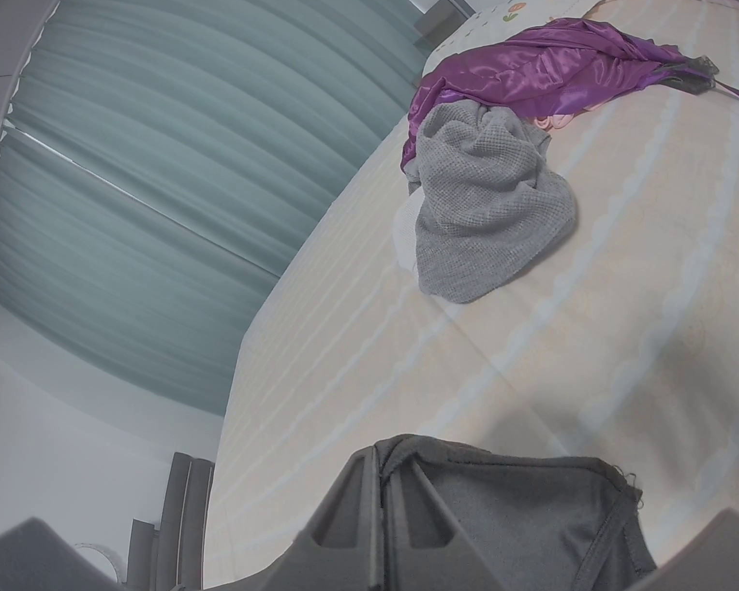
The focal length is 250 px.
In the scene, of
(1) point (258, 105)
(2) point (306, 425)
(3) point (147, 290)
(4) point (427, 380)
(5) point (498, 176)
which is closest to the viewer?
(5) point (498, 176)

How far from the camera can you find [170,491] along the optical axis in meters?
1.24

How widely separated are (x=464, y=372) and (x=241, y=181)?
139.5 centimetres

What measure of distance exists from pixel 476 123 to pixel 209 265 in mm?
1527

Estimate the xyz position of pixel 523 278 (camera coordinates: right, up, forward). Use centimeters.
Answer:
(13.2, 1.7, 19.5)

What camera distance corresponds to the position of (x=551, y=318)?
15.9cm

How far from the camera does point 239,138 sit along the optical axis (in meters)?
1.07

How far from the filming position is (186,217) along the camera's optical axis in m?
1.17

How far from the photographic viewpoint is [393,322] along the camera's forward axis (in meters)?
0.31

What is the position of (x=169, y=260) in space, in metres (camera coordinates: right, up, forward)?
(-1.178, 0.231, 1.248)

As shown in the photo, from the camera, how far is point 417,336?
0.868 feet

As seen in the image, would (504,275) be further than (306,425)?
No

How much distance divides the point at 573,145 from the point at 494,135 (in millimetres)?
137

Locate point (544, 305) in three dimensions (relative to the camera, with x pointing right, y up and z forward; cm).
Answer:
(13.4, -0.5, 16.8)

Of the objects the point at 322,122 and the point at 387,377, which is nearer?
the point at 387,377

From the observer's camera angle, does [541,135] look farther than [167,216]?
No

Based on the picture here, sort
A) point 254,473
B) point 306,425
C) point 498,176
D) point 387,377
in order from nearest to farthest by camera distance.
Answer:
point 498,176, point 387,377, point 306,425, point 254,473

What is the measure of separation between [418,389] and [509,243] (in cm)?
15.5

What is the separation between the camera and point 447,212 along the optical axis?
0.679 ft

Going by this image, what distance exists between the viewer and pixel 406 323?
0.29 m

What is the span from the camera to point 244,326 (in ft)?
5.16

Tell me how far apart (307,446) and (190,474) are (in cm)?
215.1

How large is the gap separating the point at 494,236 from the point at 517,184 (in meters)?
0.05
